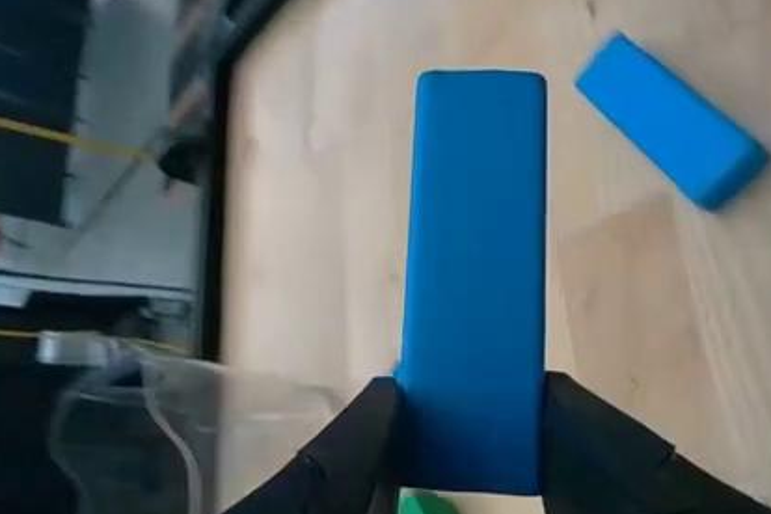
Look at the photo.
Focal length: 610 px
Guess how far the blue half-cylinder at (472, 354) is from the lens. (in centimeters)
10.0 cm
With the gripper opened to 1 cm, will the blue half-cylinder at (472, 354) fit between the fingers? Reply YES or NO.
NO
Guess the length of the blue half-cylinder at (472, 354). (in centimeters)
7.4 cm
